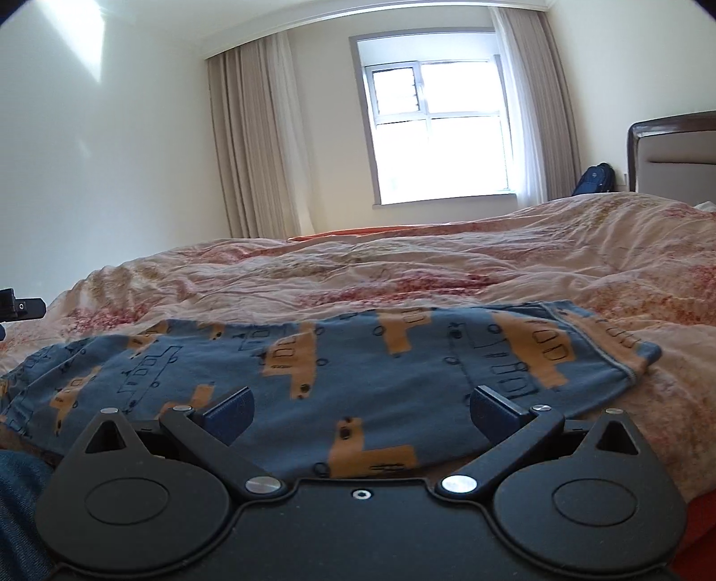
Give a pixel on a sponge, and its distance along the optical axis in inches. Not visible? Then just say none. none
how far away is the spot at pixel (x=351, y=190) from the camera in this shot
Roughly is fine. 110 inches
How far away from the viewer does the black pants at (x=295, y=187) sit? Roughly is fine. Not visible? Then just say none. none
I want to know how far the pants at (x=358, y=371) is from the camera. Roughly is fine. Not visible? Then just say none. 9 inches
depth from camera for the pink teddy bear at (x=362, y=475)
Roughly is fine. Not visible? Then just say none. none
